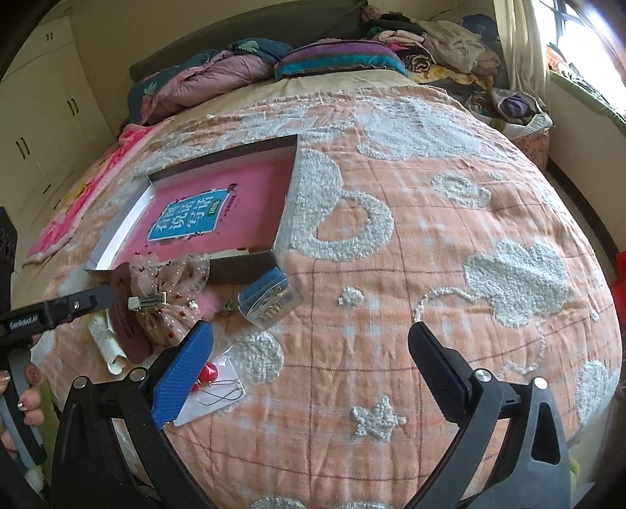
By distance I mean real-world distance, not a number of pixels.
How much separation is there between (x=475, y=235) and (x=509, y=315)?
88 millimetres

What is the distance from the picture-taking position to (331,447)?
122 mm

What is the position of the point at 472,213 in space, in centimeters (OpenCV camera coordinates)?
(17.6, -4.8, 21.7)

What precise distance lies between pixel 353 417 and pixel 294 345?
0.229ft

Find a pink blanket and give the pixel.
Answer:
(66, 212)

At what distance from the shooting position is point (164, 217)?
30.9 cm

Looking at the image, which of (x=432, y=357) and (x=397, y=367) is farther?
(x=397, y=367)

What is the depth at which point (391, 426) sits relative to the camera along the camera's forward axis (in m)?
0.123

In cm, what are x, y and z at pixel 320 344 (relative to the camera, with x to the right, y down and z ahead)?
(0.7, 6.4, 16.9)

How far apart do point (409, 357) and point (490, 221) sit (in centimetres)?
17.6

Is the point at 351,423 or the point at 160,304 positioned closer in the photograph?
the point at 351,423

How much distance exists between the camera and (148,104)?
0.884 metres

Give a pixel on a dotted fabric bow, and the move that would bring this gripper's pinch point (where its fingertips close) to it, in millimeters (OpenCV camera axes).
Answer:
(168,290), offset (-111, -11, 31)

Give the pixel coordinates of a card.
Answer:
[207, 372]

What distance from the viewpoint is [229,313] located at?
7.91 inches

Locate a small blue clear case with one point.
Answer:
(265, 298)

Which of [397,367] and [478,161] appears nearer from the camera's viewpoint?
[397,367]

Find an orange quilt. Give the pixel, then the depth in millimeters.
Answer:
(430, 235), 207 millimeters

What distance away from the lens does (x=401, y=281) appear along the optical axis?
18.6 centimetres

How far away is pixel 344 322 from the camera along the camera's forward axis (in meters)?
0.176

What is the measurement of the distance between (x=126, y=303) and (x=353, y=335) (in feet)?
0.689

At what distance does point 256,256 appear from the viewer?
18.1 centimetres
